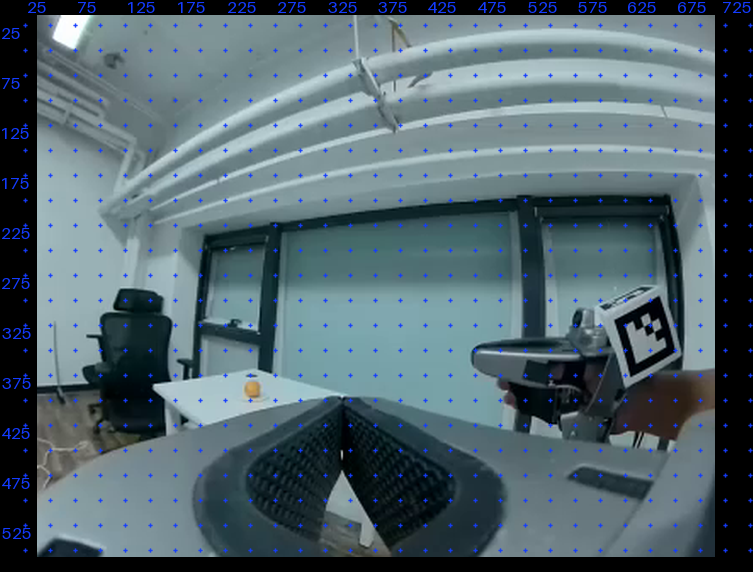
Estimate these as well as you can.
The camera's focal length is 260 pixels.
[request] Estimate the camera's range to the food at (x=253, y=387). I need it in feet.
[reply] 3.3
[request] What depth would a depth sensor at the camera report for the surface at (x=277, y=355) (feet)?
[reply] 6.1
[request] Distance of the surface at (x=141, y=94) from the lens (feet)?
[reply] 5.6
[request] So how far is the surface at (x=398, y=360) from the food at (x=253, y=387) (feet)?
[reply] 2.8
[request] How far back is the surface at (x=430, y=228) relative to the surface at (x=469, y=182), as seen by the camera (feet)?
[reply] 1.2
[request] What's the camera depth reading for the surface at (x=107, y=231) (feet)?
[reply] 6.4
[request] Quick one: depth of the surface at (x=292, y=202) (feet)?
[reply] 5.0
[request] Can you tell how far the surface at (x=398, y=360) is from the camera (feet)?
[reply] 5.1
